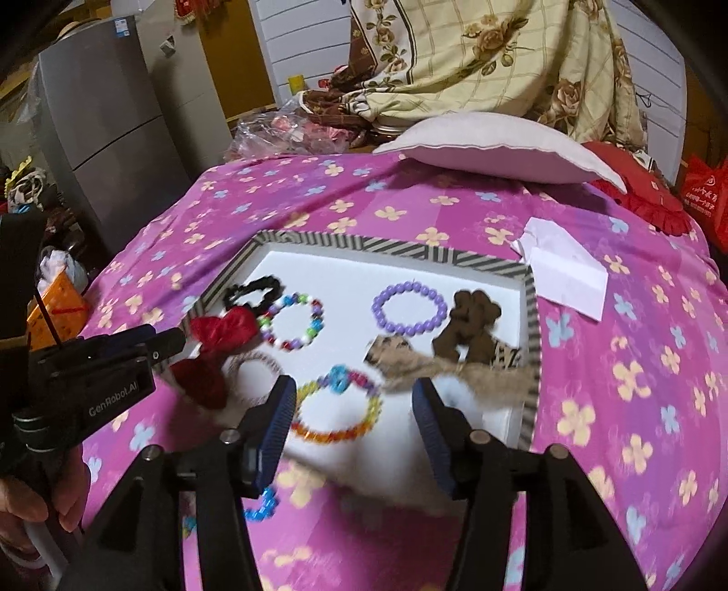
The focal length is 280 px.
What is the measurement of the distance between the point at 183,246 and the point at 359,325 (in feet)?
1.348

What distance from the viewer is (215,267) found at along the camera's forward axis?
375 mm

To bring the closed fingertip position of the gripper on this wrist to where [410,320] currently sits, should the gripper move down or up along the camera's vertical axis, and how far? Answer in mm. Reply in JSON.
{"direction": "up", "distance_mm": 27}

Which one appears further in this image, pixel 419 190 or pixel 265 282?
pixel 419 190

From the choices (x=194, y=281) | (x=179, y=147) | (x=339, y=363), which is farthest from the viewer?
(x=179, y=147)

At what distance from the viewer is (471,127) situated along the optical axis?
1.114ft

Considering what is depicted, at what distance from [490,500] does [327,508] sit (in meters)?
0.156

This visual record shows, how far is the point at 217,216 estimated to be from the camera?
1.686ft

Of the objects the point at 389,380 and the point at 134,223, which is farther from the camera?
the point at 134,223

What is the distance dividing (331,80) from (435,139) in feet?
2.231

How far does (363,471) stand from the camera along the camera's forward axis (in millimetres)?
177

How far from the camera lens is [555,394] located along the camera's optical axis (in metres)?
0.181

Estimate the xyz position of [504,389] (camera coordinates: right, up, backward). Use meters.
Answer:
(0.108, -0.055, -0.169)

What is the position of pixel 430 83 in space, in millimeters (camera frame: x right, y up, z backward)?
(236, 676, -596)

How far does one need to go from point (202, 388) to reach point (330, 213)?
12.39 inches

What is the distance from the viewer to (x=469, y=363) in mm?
182

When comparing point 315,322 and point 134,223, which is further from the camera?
point 134,223

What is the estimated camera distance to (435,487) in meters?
0.160

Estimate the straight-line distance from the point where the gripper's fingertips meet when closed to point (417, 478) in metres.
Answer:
0.101

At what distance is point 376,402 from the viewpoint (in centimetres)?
21.0

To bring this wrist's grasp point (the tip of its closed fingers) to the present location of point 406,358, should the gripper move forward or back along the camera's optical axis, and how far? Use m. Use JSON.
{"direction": "forward", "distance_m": 0.064}

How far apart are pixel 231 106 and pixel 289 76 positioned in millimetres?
368

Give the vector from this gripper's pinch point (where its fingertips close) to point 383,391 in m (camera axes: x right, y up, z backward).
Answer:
(0.025, -0.028, -0.087)

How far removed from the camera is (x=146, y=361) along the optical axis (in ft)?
0.366

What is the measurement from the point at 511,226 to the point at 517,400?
26.7 centimetres

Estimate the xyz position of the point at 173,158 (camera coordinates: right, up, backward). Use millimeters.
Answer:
(-908, 776, -1049)

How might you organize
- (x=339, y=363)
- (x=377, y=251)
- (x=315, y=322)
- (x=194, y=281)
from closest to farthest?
(x=339, y=363) < (x=315, y=322) < (x=377, y=251) < (x=194, y=281)
